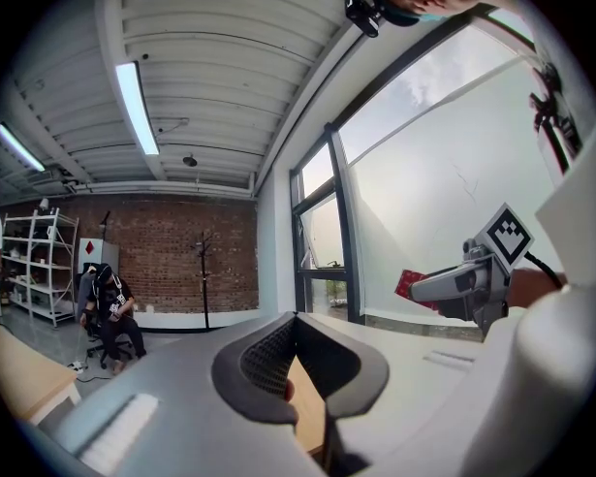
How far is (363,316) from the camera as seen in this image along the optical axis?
1.012 meters

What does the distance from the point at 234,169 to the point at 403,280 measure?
2878 mm

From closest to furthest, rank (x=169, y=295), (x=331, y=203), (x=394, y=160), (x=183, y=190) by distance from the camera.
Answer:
(x=394, y=160) → (x=331, y=203) → (x=169, y=295) → (x=183, y=190)

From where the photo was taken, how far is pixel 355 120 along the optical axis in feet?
3.799

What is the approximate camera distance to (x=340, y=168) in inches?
47.60

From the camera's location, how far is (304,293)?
186.6 cm

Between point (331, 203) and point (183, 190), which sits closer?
point (331, 203)

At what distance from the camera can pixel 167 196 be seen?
2.131 meters

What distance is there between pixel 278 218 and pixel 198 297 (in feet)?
6.461

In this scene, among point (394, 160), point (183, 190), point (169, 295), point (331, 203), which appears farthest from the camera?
point (183, 190)

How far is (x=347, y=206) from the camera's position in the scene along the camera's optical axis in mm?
1144

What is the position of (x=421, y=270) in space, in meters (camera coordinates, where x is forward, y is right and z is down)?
(0.702, 0.719, 0.187)

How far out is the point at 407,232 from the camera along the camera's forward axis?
2.601 feet

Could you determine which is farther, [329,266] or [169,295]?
[169,295]

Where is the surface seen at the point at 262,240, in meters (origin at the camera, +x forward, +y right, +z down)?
(2.451, -0.611, 0.041)

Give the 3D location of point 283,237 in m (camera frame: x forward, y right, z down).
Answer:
(1.892, -0.189, -0.019)

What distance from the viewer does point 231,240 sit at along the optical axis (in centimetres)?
259.3

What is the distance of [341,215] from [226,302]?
2431mm

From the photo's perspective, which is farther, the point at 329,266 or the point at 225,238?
the point at 225,238

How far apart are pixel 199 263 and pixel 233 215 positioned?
1.087 metres

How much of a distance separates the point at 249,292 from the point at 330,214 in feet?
6.811

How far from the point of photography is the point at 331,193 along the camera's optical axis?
4.608ft

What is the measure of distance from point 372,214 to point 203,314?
288.9 cm
